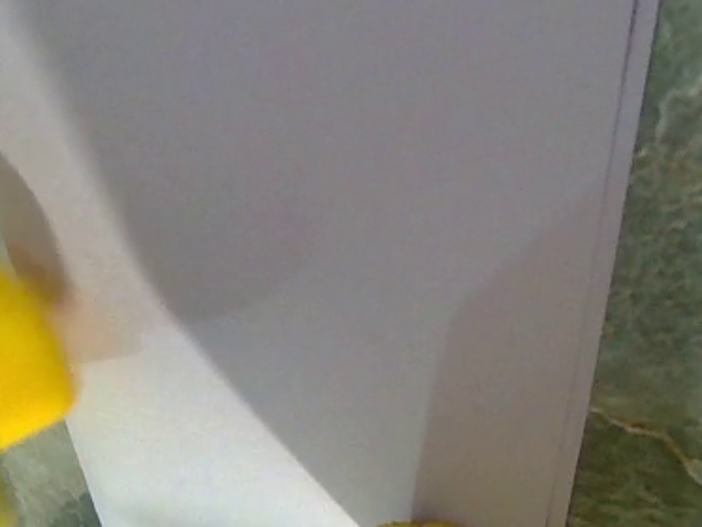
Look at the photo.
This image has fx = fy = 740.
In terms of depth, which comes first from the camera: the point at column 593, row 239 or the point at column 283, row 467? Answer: That's the point at column 593, row 239.
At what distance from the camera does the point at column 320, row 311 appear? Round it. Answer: Approximately 4 inches.
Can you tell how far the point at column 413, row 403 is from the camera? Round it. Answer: Maybe 3 inches.
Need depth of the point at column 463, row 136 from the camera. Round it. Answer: Roughly 3 inches from the viewpoint.
